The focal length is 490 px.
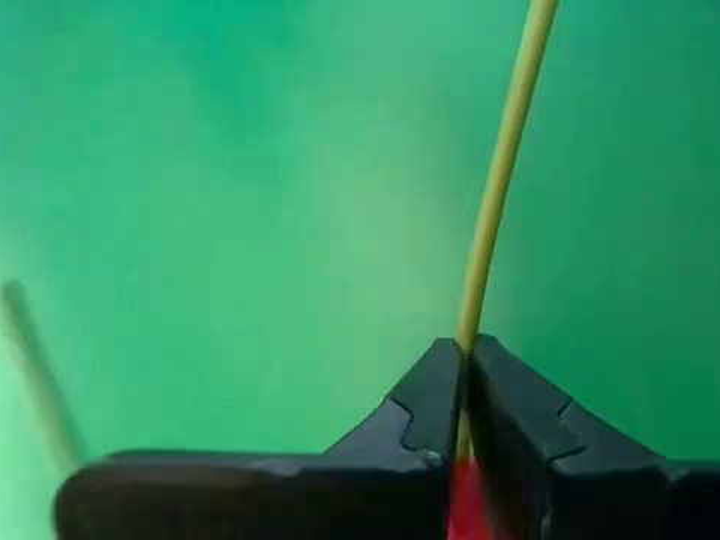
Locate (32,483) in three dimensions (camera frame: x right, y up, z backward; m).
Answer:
(-0.134, -0.088, -0.210)

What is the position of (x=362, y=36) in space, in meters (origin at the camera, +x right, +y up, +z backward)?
(0.001, 0.097, -0.203)

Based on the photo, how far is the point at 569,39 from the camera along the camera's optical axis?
0.568 ft

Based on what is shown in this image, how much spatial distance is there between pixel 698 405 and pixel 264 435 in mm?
145

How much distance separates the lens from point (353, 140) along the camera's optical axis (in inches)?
7.63

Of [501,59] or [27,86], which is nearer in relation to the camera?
[501,59]

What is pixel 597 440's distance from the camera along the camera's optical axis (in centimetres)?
6.0

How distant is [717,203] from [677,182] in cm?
1.4

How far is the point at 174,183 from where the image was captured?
21.9cm

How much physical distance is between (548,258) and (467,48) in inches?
3.51

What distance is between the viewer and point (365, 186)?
188mm

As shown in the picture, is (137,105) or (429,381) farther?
(137,105)

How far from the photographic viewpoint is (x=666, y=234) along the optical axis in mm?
150

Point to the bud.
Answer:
(458, 503)

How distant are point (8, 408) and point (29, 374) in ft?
0.056

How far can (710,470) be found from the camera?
3.3 cm

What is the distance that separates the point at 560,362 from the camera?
15.1 centimetres

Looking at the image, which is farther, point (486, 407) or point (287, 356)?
point (287, 356)
